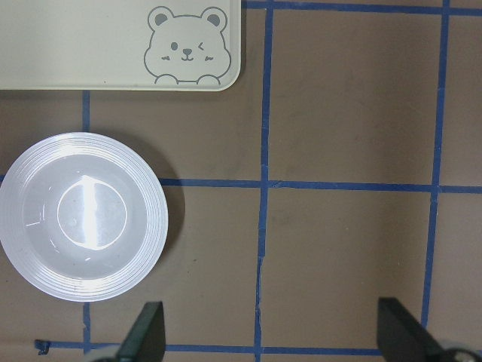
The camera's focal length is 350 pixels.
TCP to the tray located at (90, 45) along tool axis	33 cm
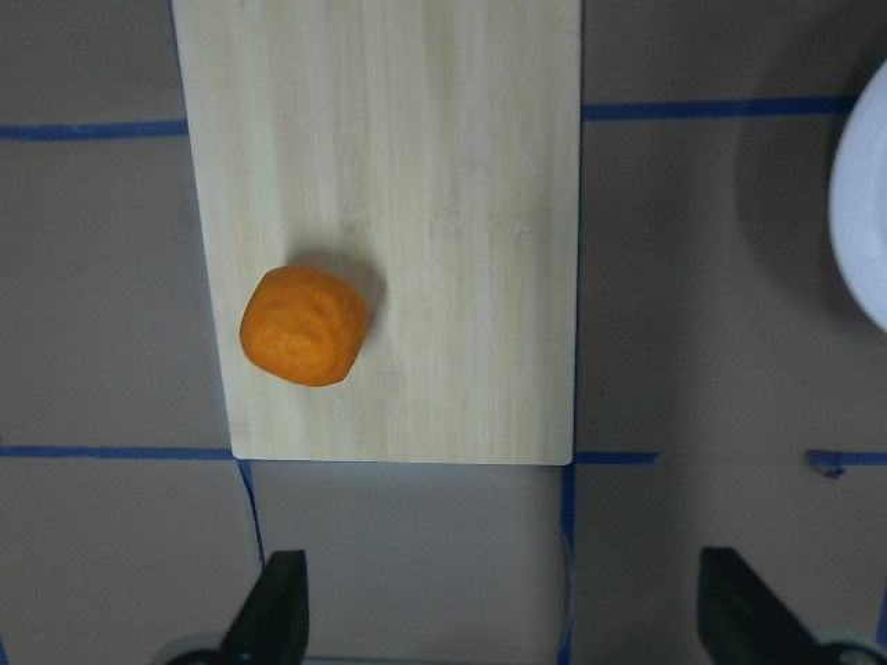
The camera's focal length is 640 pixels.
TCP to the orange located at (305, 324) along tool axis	20 cm
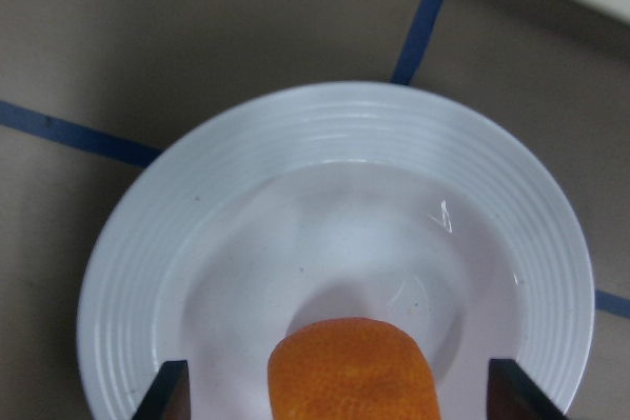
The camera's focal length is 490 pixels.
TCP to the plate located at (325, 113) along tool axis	4 cm
